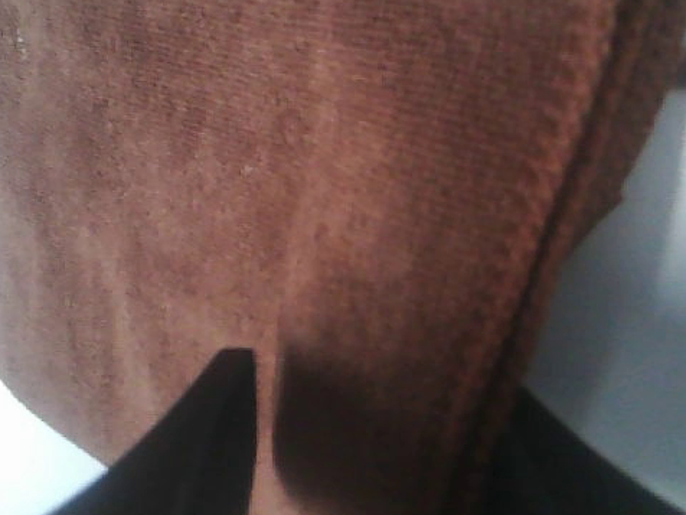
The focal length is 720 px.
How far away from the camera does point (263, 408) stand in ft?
0.445

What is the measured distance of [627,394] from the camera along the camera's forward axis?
0.120 metres

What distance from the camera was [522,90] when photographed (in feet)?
0.289

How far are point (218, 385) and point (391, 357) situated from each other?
0.025m

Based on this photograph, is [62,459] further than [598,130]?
Yes

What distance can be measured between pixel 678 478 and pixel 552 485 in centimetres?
5.3

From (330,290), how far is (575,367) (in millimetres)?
44

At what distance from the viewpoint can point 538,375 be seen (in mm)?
127

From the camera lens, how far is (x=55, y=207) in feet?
0.599

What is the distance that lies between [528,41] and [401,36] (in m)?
0.019

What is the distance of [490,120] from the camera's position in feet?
0.298

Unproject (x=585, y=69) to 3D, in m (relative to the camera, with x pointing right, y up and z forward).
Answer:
(0.028, 0.022, 0.084)

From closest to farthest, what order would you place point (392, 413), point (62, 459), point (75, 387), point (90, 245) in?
point (392, 413) < point (90, 245) < point (75, 387) < point (62, 459)

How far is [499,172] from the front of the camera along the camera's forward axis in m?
0.092

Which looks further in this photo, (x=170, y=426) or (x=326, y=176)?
(x=326, y=176)

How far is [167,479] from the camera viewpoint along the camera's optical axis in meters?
0.080

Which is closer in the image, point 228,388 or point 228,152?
point 228,388

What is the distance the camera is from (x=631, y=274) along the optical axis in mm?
113

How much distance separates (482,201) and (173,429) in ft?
0.159

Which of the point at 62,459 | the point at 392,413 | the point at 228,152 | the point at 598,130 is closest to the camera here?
the point at 598,130

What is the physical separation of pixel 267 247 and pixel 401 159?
0.042 meters

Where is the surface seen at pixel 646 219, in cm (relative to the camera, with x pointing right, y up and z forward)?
(4.6, 0.6, 10.9)

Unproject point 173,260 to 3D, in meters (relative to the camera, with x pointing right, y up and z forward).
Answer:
(-0.036, -0.001, 0.154)
